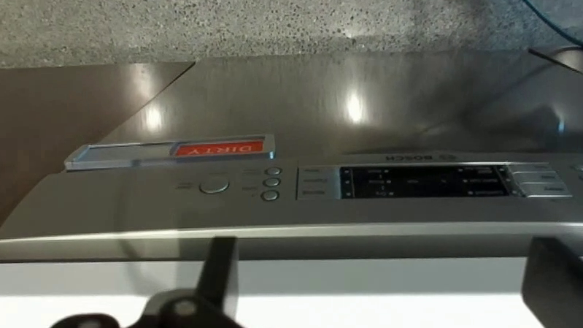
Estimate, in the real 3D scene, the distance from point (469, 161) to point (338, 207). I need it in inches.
4.5 inches
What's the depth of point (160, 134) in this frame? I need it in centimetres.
55.5 centimetres
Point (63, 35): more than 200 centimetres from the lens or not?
no
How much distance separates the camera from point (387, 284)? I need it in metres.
0.305 metres
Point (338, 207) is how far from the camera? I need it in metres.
0.350 metres
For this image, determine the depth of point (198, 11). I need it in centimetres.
109.3 centimetres
